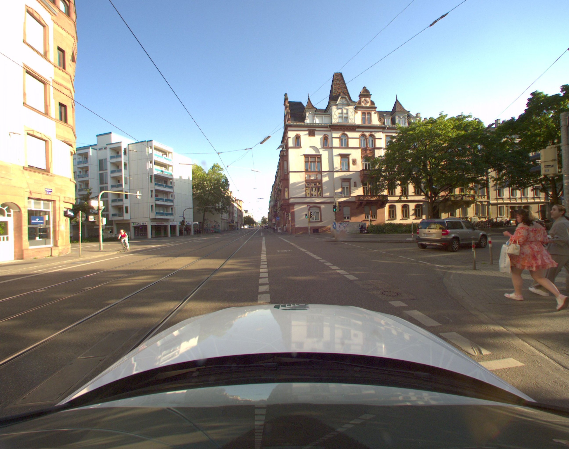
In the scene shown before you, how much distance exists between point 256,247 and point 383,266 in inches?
359

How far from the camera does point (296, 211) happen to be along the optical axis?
109 feet

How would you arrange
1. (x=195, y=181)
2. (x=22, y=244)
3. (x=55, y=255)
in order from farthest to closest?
1. (x=195, y=181)
2. (x=55, y=255)
3. (x=22, y=244)

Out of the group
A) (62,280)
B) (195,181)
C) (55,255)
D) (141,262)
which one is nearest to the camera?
(62,280)

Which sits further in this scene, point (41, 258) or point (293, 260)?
point (41, 258)

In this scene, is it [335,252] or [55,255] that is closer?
[335,252]

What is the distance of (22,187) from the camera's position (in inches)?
456

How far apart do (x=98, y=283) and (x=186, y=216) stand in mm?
46954

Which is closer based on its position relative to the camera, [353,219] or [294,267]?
[294,267]

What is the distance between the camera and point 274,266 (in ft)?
25.0

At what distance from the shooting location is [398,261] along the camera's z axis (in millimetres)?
8296

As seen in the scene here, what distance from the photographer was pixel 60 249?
13.7m

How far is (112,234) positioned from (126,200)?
22.0 feet

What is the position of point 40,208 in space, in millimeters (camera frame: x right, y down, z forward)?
(-15147, -886, 12985)

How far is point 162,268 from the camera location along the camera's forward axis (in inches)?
322

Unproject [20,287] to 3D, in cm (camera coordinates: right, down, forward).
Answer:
(-784, 184, 622)

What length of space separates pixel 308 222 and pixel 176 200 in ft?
102

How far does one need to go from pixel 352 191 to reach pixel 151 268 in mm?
30952

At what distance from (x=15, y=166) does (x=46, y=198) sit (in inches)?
87.9

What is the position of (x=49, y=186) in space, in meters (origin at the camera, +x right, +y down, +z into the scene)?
(-14.70, -2.21, 13.10)

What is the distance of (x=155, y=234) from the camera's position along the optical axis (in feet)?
152

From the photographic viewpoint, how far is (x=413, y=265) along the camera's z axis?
7.46 meters

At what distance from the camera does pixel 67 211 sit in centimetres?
1419
